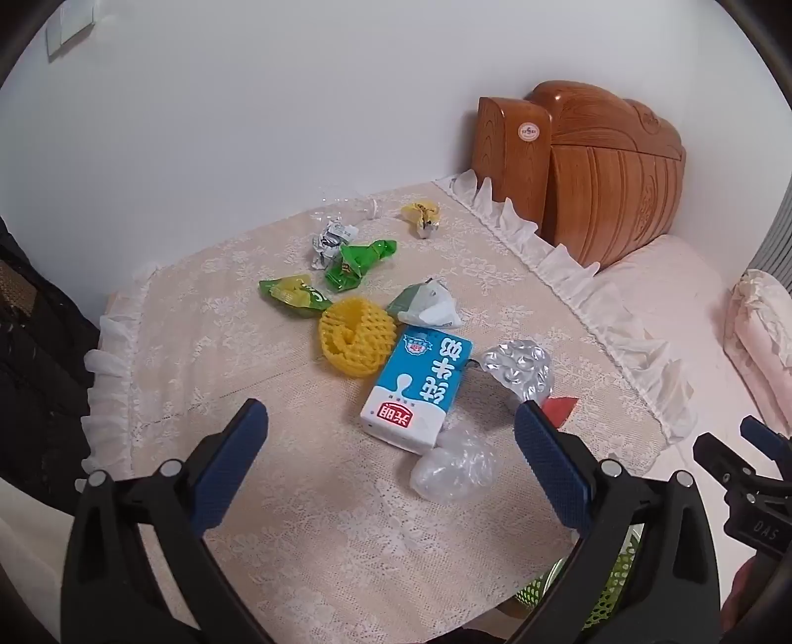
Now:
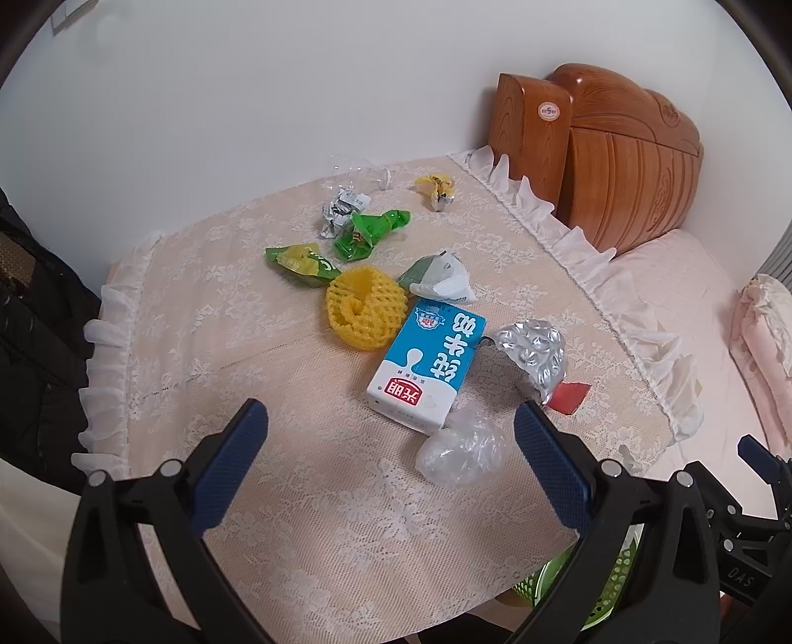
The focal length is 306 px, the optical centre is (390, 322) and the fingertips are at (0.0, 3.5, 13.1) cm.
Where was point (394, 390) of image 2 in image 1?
[386, 413]
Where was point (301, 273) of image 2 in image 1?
[294, 305]
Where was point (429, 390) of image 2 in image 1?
[419, 412]
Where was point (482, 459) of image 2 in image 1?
[473, 475]
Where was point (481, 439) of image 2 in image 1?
[471, 456]
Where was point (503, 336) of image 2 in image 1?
[488, 357]
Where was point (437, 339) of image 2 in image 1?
[425, 364]
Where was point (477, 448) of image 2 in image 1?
[468, 465]
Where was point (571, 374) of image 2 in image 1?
[558, 389]
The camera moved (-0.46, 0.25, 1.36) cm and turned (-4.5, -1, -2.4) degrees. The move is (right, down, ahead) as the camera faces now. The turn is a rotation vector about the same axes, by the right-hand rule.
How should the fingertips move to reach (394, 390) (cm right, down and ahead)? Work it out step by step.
Match in image 1: (386, 413)
Lens distortion: small
With the camera's turn undone = (386, 413) rotated by (4.5, 1, 2.4) degrees = (388, 387)
Parallax in x = 388 − 394 = -6 px, too small to triangulate
Estimated depth ≈ 22.2 cm
Right of the camera = (x − centre x) × depth / focal length = (394 − 390) × 22.2 / 306 = 0.3 cm
Down from the camera = (y − centre y) × depth / focal length = (390 − 322) × 22.2 / 306 = 4.9 cm
From the fingertips = (right, down, depth) − fingertips = (0.3, 4.9, 22.2) − (0.0, 3.5, 13.1) = (0.3, 1.4, 9.1) cm
Would closing now pinch that exact spot? no
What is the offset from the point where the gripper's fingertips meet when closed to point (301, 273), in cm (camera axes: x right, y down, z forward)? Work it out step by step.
Match in image 1: (294, 305)
Lens distortion: small
With the camera's turn undone = (294, 305) rotated by (4.5, 1, 2.4) degrees = (300, 277)
Parallax in y = 277 − 273 = 4 px, too small to triangulate
Estimated depth ≈ 30.9 cm
Right of the camera ≈ -9.4 cm
Down from the camera ≈ -5.1 cm
From the fingertips = (right, down, depth) − fingertips = (-9.4, -5.1, 30.9) − (0.0, 3.5, 13.1) = (-9.4, -8.6, 17.8) cm
Would closing now pinch that exact spot? no
